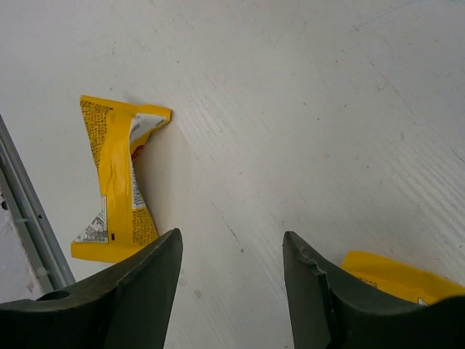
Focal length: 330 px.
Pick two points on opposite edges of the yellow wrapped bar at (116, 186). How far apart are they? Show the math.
Physical size ≈ 11.7 cm
Edges: (108, 262), (126, 103)
Apparent size = √((126 − 108)² + (262 − 103)²) = 160 px
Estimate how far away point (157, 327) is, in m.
0.112
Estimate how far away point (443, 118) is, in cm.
17.2
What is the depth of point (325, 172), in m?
0.198
